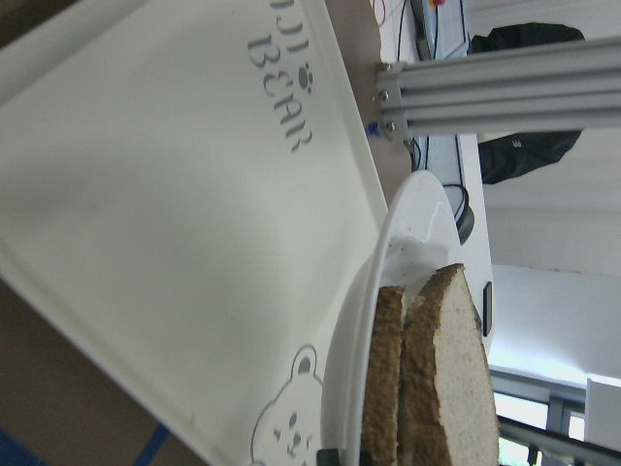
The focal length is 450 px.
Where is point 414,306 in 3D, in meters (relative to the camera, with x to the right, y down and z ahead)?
(0.043, 0.029, 0.184)

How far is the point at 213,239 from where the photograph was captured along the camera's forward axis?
0.25 m

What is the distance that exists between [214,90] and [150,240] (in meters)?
0.09

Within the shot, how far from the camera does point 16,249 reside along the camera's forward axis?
172 mm

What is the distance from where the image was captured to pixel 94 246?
0.643ft

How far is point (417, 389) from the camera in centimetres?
15.6

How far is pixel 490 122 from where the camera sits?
39.1 cm

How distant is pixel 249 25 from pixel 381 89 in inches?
6.97

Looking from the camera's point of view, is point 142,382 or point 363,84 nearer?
point 142,382

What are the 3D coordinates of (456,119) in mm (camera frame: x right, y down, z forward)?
(130, -103, 402)

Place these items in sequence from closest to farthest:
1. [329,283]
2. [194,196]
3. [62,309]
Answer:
[62,309], [194,196], [329,283]

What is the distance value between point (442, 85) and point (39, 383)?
0.36 meters

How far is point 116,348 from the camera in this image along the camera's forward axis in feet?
0.68

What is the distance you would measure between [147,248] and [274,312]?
11.1 centimetres

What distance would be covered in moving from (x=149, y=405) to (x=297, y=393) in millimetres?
132

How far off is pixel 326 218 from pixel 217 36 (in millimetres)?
156

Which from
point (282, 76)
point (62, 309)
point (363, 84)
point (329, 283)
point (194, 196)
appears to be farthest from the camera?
point (363, 84)

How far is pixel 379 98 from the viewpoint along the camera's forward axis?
42.0cm

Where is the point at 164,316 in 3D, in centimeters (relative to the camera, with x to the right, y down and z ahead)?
(-7.4, 4.1, 22.8)

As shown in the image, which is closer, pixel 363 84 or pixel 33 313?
pixel 33 313

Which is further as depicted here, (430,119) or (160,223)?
(430,119)

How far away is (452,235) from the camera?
26.3 cm

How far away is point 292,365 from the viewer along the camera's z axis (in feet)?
1.06
